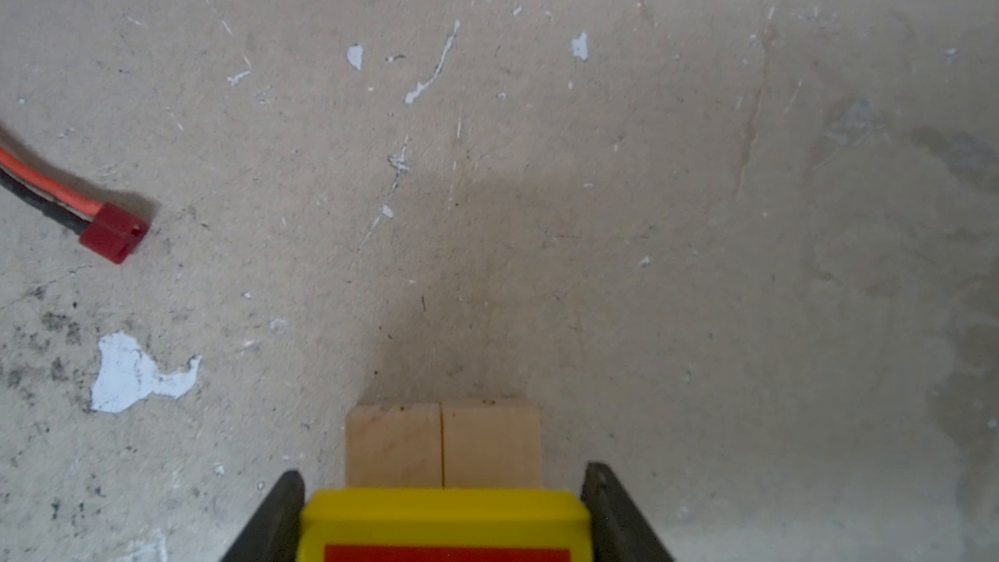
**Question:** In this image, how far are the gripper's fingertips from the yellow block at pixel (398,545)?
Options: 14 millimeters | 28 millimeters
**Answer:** 28 millimeters

